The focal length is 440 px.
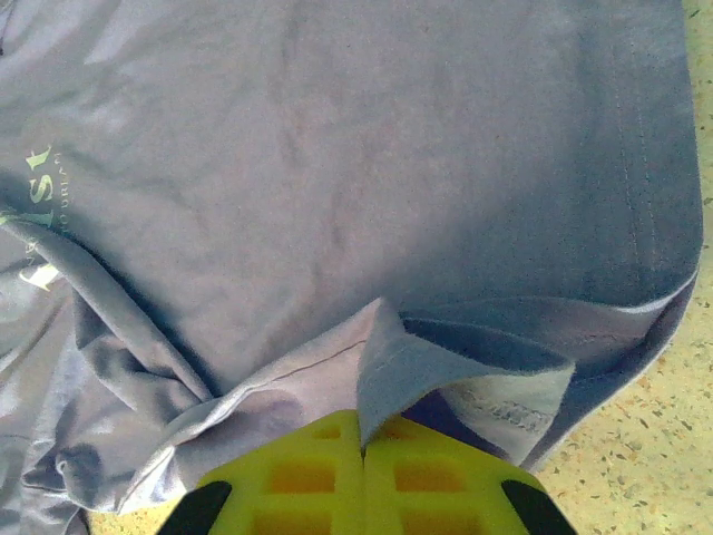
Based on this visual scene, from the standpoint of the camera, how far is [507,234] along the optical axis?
0.17m

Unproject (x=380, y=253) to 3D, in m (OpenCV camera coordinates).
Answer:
(0.010, -0.008, 0.199)

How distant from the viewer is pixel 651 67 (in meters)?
0.15

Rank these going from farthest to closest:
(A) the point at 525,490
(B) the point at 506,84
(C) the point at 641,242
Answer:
(B) the point at 506,84 → (C) the point at 641,242 → (A) the point at 525,490

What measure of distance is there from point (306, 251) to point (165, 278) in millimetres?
109

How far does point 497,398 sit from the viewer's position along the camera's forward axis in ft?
0.34

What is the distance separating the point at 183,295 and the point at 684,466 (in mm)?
249

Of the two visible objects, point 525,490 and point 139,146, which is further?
point 139,146

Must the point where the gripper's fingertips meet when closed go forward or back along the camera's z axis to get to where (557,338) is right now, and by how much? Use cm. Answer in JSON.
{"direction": "forward", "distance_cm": 6.5}

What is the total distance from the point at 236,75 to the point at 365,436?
0.23m

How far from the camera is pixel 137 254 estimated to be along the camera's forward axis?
0.28 metres

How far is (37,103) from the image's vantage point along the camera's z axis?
357 millimetres

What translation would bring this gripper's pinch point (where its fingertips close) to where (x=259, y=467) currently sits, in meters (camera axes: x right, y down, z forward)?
(-0.017, -0.004, -0.025)

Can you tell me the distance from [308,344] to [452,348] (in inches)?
2.42

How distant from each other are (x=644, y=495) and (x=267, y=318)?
17.5 centimetres

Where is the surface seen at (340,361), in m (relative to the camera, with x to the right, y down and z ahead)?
(-0.008, 0.038, 0.184)

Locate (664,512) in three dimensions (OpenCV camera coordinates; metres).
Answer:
(0.103, 0.080, 0.145)

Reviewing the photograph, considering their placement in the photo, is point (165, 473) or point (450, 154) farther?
point (165, 473)

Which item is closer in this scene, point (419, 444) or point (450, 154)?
point (419, 444)

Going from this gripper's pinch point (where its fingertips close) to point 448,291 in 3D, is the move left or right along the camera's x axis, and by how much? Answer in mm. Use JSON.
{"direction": "right", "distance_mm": 36}

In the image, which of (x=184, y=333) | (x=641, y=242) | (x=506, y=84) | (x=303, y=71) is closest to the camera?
(x=641, y=242)

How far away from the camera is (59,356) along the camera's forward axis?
0.32m

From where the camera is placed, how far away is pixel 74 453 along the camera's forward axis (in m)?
0.30

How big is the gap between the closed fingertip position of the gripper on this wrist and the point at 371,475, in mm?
28

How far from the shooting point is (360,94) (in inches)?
8.17

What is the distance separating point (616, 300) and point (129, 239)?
28.2 cm

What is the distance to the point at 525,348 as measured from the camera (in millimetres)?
150
